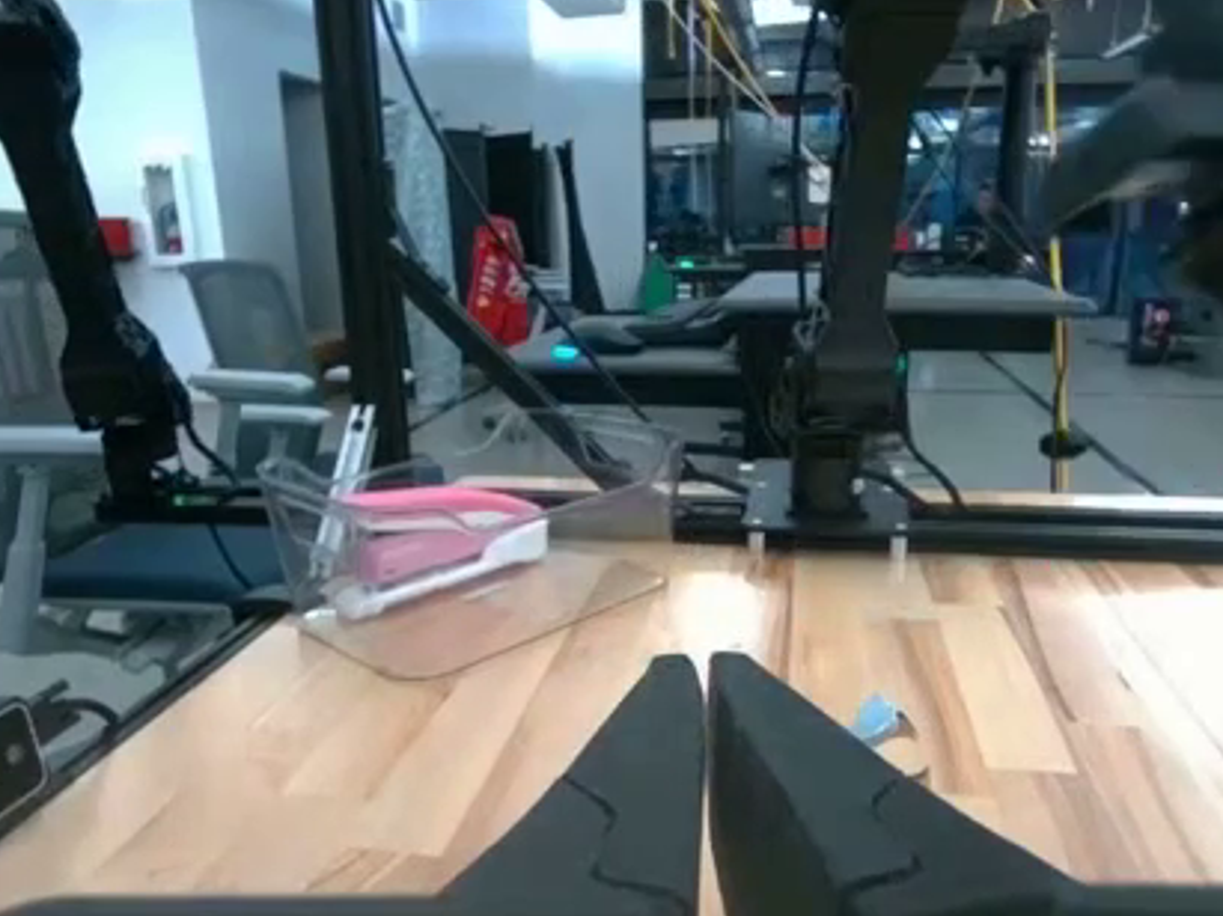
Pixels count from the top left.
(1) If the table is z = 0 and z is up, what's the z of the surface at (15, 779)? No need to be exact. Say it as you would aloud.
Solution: Two centimetres.
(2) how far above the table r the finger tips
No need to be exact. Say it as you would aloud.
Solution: Twenty centimetres.
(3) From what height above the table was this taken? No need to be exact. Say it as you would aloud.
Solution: Twenty-five centimetres.
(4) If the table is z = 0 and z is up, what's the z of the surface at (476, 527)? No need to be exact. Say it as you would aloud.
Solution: Four centimetres.
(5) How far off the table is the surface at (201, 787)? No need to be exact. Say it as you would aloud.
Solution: Zero centimetres.
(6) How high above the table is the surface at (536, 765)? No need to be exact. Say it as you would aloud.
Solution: Zero centimetres.
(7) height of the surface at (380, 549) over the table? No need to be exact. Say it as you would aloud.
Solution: Five centimetres.
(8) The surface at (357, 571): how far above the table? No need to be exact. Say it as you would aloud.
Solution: Three centimetres.
